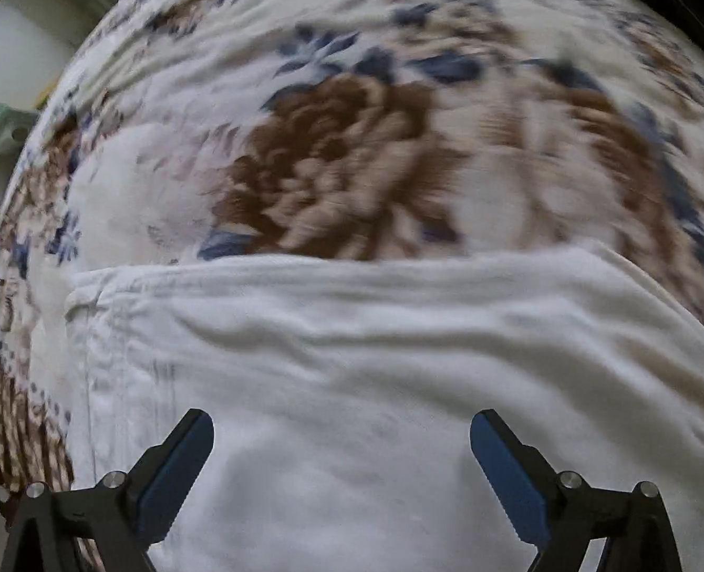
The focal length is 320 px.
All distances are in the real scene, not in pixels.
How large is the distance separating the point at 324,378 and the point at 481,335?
8.7 centimetres

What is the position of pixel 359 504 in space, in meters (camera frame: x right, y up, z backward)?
(0.005, -0.117, -0.146)

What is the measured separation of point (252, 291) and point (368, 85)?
164 millimetres

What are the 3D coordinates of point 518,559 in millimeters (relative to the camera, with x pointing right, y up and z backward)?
(101, -154, -118)

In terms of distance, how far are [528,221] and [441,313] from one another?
78mm

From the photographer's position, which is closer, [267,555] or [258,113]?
[267,555]

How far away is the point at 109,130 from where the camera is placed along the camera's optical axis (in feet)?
0.913

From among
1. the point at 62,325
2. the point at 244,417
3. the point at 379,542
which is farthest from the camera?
the point at 62,325

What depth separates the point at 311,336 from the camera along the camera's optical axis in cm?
17.1

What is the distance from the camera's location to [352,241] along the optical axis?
18.5 cm

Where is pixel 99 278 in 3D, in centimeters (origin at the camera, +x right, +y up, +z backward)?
(-22.2, 1.3, -22.3)

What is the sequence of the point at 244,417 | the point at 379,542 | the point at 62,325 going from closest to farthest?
the point at 379,542 → the point at 244,417 → the point at 62,325

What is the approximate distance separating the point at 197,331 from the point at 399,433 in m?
0.138

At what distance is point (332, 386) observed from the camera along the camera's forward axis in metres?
0.169

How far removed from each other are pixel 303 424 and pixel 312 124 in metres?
0.192

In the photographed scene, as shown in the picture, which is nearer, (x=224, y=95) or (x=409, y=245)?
(x=409, y=245)

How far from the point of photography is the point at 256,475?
16.0 centimetres

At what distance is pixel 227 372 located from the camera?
0.598 feet

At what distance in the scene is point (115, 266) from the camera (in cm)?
22.1

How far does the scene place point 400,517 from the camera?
0.141 m

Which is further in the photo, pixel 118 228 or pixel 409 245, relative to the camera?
pixel 118 228

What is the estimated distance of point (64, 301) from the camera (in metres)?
0.233

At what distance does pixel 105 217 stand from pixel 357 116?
0.800 ft
